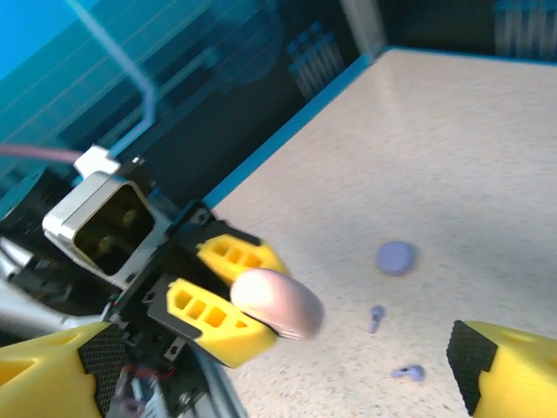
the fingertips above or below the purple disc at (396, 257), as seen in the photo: below
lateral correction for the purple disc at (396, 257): right
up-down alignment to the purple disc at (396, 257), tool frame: 0.181 m down
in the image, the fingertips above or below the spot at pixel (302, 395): above
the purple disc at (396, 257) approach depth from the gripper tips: 0.312 m
